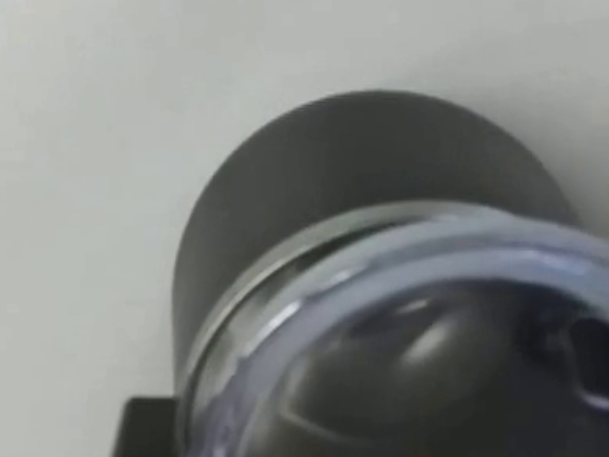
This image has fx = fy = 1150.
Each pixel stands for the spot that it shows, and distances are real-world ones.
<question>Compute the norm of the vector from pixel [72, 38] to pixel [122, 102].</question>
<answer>0.019 m</answer>
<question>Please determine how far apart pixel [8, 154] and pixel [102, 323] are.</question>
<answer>0.049 m</answer>
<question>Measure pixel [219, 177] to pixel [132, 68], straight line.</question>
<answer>0.033 m</answer>
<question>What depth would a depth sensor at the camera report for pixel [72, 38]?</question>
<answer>0.273 m</answer>
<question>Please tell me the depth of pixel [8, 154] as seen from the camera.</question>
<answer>0.280 m</answer>
